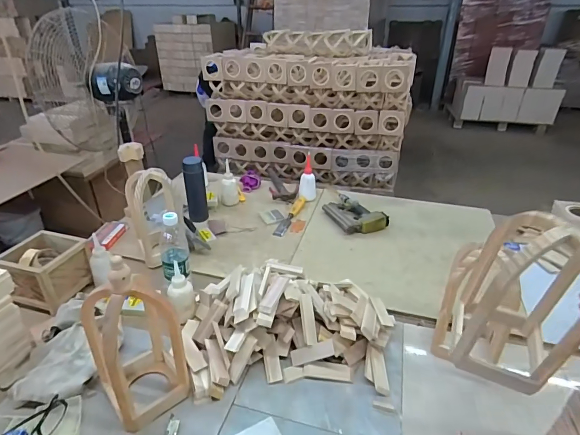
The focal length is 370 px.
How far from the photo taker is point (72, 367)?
689 mm

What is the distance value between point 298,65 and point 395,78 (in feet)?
1.75

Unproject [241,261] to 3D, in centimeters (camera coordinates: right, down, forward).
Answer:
(-13.9, 12.6, 105.1)

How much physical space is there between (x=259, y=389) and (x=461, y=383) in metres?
0.39

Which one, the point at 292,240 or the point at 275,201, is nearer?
the point at 292,240

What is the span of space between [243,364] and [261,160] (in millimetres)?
1708

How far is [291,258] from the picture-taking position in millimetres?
1071

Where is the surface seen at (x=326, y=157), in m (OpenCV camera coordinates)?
(0.217, -0.357, 2.157)

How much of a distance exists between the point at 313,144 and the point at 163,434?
176.3cm

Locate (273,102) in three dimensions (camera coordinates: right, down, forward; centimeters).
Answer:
(-9.2, -65.8, 209.9)

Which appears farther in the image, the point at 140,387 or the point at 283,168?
the point at 283,168

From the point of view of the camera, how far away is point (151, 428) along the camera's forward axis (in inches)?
24.72

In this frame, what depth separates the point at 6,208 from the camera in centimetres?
208.2

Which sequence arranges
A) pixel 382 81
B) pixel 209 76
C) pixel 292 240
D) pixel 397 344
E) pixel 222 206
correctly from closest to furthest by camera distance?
pixel 397 344 < pixel 292 240 < pixel 222 206 < pixel 382 81 < pixel 209 76

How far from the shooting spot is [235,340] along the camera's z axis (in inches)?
28.06

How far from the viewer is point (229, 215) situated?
124.6 cm

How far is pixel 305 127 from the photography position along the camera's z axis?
2115 millimetres

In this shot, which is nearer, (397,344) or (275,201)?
(397,344)

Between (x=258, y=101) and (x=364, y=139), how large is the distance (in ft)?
2.12

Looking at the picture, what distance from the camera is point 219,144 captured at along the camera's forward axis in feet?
7.51

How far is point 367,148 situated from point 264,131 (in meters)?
0.62

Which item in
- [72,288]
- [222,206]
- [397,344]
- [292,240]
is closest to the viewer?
[397,344]

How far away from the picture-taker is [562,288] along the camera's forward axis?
1.725ft
